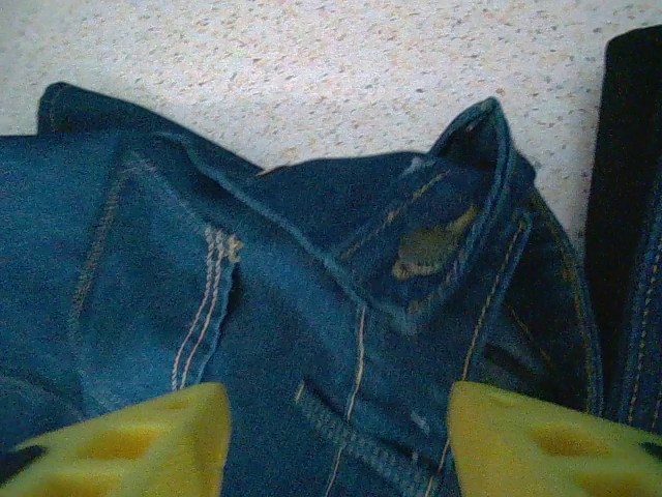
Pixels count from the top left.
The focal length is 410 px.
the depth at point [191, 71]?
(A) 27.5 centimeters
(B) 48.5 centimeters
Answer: A
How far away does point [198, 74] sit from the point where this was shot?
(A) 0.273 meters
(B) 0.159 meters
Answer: A
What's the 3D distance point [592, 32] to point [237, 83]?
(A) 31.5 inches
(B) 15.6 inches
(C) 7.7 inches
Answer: C
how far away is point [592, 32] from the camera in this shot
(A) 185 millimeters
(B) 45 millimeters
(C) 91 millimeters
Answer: A
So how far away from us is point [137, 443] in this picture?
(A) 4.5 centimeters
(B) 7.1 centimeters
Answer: B
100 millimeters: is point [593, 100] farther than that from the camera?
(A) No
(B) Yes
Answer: B
